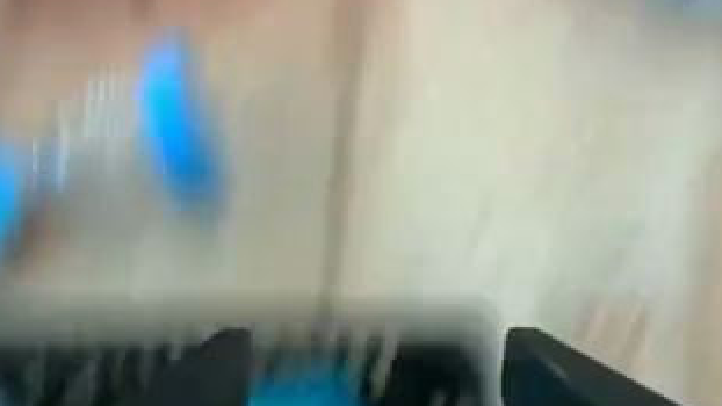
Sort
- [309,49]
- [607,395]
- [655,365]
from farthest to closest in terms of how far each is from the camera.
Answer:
1. [309,49]
2. [655,365]
3. [607,395]

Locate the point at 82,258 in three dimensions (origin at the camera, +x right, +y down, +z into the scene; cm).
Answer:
(-8.2, 1.6, 21.5)

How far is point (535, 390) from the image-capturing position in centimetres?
9.7

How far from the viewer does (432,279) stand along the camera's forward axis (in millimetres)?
211

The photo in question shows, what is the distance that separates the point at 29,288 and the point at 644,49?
0.192 m

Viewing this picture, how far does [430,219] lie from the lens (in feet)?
0.705

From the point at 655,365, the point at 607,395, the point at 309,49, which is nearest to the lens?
the point at 607,395

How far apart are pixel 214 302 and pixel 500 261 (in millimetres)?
81

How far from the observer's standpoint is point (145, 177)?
219mm

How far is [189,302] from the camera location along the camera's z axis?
21.1 centimetres

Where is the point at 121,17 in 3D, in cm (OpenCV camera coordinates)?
(-7.4, -5.7, 23.1)

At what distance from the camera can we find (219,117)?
0.731ft

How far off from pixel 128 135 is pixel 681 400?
172mm

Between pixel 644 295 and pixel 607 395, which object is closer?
pixel 607 395

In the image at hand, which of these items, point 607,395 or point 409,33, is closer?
point 607,395

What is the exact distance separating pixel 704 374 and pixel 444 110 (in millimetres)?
101

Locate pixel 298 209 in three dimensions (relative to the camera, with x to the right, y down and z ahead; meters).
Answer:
(-0.018, 0.002, 0.216)

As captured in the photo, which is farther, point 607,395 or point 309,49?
point 309,49

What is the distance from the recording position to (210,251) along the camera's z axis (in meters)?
0.214

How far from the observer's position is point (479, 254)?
212 mm

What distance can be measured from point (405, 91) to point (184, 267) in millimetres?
82

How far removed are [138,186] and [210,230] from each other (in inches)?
1.02

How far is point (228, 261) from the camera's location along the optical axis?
0.700 feet
